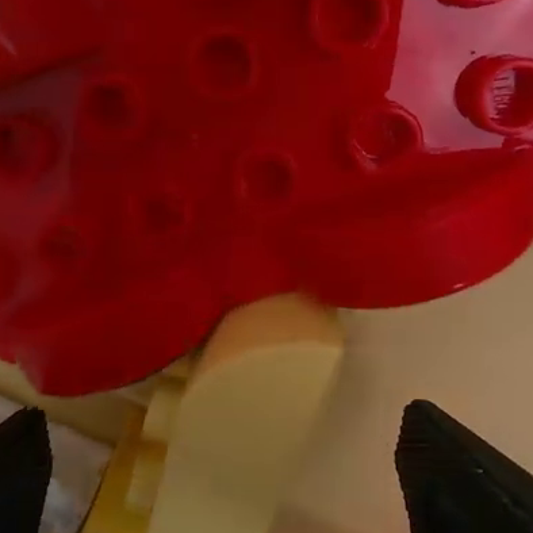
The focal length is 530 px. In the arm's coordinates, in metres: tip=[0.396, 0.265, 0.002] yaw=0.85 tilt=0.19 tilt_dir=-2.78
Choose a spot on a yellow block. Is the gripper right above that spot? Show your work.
Yellow block: pixel (238, 452)
Where the gripper would land: (225, 433)
Gap right in the image ≈ 0.004 m
Gap up in the image ≈ 0.006 m (as if seen from straight overhead; perspective puts the point's pixel below the landing spot)
Image right, in the arm's axes = (cos(yaw), sin(yaw)) = (cos(0.85), sin(0.85)) = (0.660, 0.751)
Image up, in the arm's axes = (-sin(yaw), cos(yaw)) = (-0.751, 0.660)
Move = gap right * image right + gap up * image up = 0.004 * (0.660, 0.751) + 0.006 * (-0.751, 0.660) = (-0.002, 0.007) m
Target = tip + move = (0.396, 0.265) + (-0.002, 0.007) = (0.394, 0.272) m
Distance to move = sqrt((-0.002)^2 + 0.007^2) = 0.007 m
Lined up (within 0.02 m)? 0.007 < 0.02, so yes
